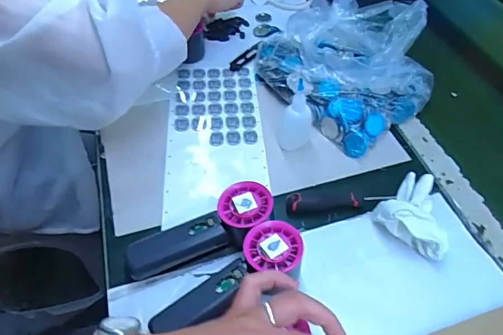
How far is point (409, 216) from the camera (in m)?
0.449
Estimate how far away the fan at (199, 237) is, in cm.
43.1
